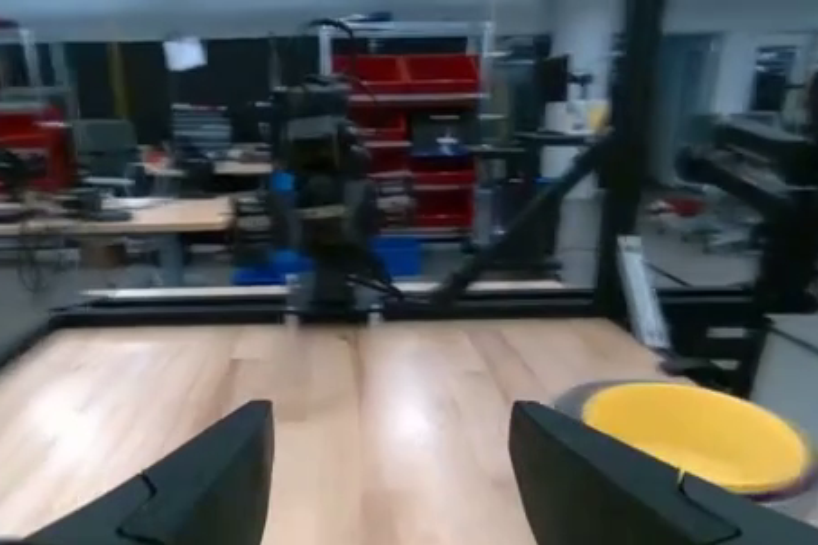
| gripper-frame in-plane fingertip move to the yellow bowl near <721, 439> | Right 23.4 cm and down 13.9 cm |
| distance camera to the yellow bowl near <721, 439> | 37.5 cm |
